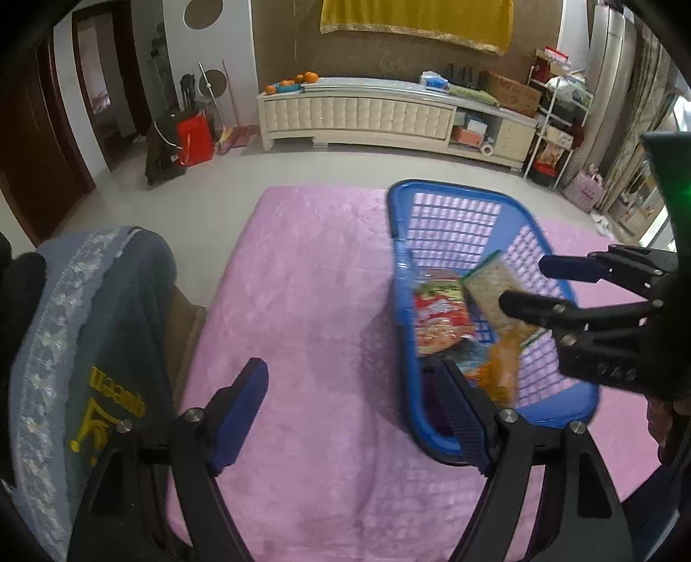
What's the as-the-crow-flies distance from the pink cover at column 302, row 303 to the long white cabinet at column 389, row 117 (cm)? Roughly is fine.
138 centimeters

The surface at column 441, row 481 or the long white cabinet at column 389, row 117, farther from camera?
the long white cabinet at column 389, row 117

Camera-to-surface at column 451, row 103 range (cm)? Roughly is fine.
113 centimeters

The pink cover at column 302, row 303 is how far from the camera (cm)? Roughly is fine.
32 centimeters

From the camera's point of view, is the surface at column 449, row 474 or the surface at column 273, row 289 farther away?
the surface at column 273, row 289

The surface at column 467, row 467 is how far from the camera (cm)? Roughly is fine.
21 centimeters

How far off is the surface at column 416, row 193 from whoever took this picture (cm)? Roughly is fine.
27 centimeters

